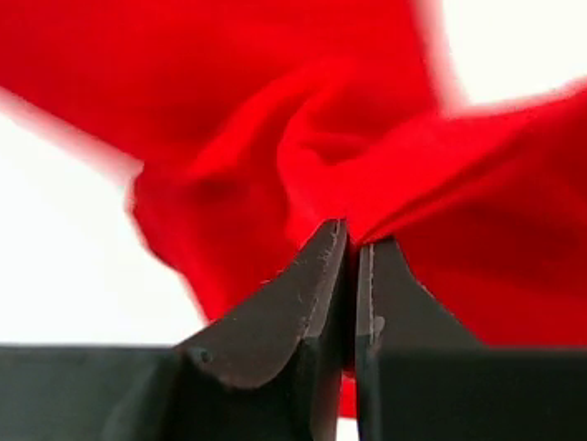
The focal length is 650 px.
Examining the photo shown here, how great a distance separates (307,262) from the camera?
119mm

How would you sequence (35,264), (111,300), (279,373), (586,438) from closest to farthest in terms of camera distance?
(586,438) → (279,373) → (111,300) → (35,264)

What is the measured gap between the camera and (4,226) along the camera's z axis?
0.657 m

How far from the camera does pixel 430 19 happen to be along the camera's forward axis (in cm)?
36.3

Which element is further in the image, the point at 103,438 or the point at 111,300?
the point at 111,300

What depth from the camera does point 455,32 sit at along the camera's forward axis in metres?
0.353

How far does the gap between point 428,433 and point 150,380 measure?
0.052 ft

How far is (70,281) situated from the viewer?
58.5 centimetres

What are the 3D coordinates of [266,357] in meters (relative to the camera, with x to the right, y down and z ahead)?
(-0.003, 0.016, 0.078)

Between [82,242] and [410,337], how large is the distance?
527 millimetres

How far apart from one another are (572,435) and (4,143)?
0.700m

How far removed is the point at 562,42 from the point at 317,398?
0.936ft

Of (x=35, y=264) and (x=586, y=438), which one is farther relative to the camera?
(x=35, y=264)

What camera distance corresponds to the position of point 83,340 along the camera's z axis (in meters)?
0.571

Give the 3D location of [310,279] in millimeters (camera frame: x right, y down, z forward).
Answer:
(3, 10, 110)

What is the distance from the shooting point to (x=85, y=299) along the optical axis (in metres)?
0.570

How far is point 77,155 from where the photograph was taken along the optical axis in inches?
22.95
